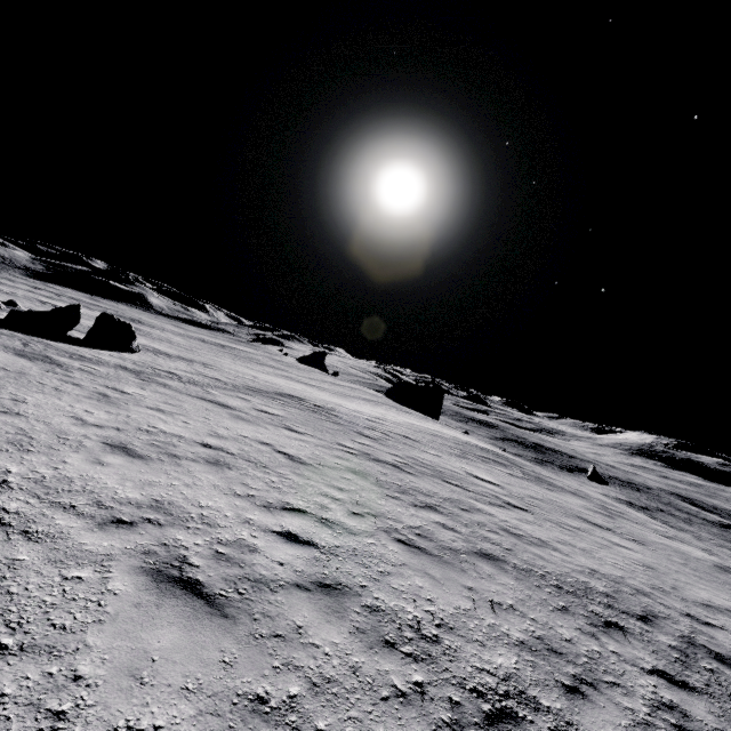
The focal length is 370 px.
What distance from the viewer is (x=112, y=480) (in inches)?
223

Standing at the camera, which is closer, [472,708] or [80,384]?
[472,708]

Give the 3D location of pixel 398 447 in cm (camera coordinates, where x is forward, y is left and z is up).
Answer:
(1659, -148, -371)

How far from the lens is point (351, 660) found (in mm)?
3631

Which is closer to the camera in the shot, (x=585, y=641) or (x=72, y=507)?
(x=72, y=507)

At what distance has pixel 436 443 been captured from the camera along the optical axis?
73.7 ft

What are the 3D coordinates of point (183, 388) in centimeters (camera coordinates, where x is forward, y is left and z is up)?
(1545, 770, -99)

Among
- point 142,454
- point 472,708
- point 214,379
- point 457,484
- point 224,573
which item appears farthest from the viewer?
point 214,379

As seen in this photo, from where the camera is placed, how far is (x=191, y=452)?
7898mm

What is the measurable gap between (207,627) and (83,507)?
2568 mm

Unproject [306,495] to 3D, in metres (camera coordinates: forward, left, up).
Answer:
(7.55, 1.22, -2.68)

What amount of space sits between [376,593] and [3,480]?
5111 millimetres

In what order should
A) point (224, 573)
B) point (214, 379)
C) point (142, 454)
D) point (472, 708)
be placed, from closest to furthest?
1. point (472, 708)
2. point (224, 573)
3. point (142, 454)
4. point (214, 379)

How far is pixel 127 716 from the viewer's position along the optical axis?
2.53 m

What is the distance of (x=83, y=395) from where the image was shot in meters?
9.73

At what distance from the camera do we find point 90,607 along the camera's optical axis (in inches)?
129

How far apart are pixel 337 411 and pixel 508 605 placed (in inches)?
718

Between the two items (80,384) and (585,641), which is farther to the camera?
(80,384)

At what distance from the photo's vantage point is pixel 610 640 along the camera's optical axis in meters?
5.75

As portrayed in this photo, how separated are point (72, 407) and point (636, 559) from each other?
53.7ft

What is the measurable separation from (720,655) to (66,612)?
10.1 m

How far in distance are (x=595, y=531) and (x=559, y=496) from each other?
5918 millimetres

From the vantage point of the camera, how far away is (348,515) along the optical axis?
7.18 m
